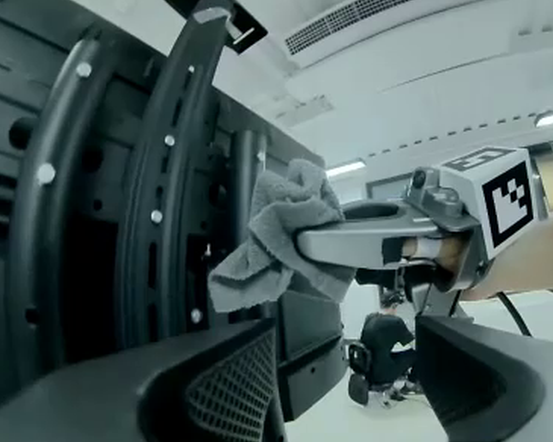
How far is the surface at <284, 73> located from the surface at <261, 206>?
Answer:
2073 mm
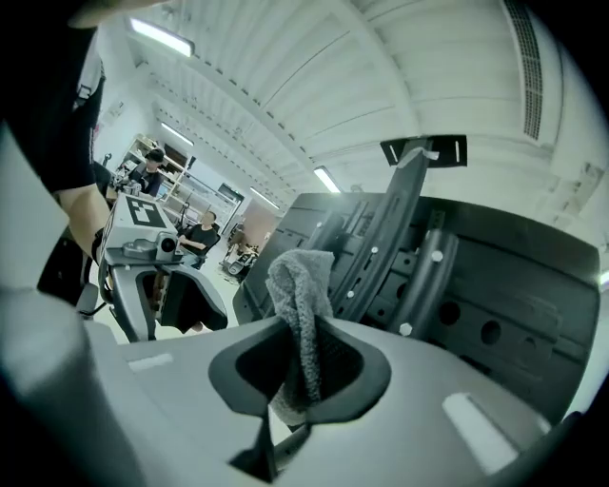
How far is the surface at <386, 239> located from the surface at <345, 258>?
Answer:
89 mm
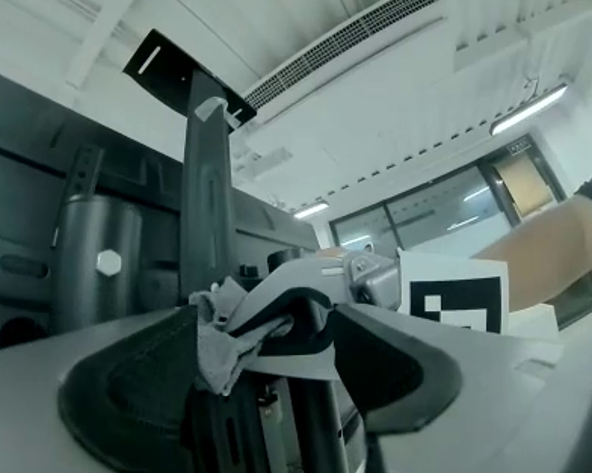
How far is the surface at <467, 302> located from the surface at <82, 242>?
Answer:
204 mm
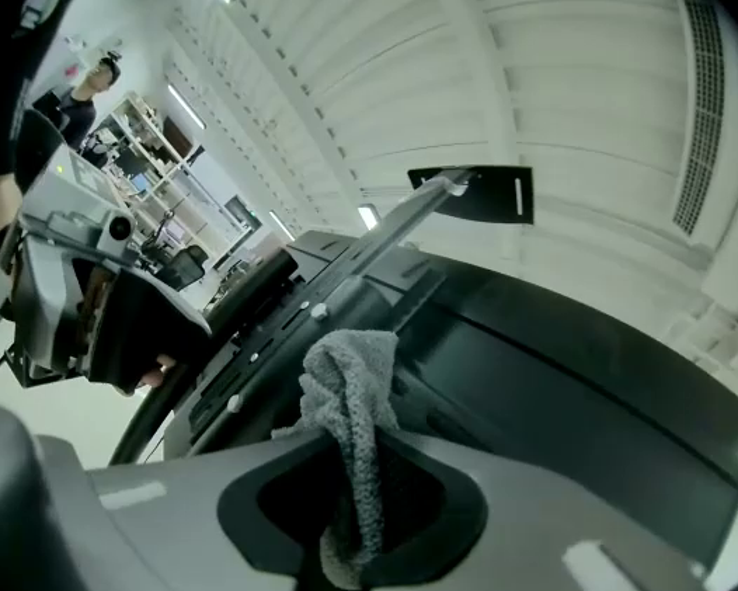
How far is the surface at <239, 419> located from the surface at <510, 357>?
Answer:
256 mm
